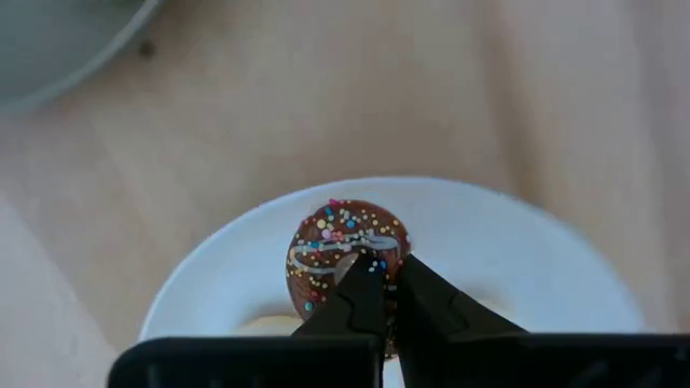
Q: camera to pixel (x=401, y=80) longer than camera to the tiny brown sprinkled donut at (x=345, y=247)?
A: Yes
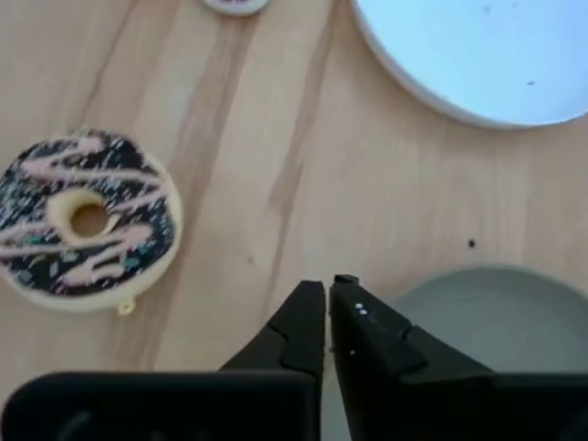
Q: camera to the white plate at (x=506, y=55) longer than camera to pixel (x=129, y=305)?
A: Yes
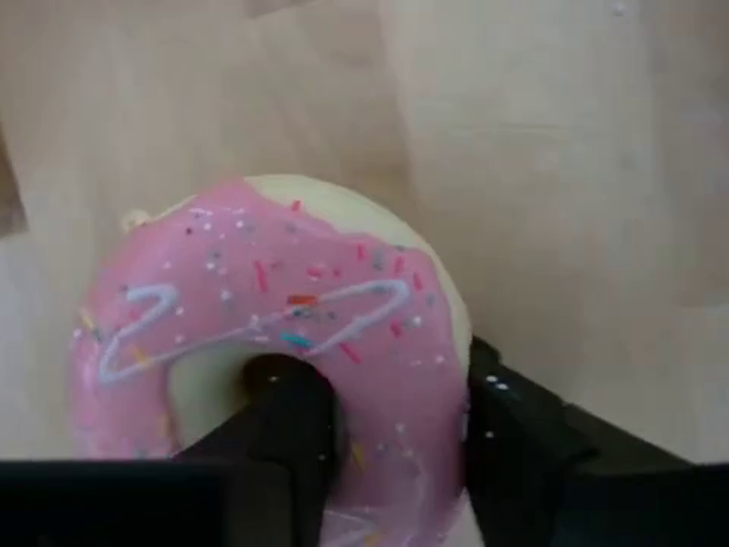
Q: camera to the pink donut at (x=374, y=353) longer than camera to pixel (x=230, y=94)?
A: No
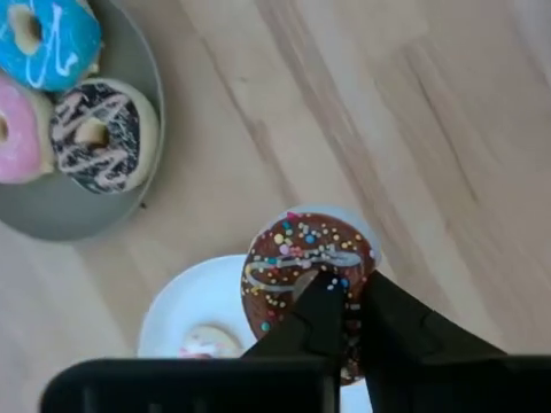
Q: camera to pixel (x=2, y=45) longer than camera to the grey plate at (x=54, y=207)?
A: No
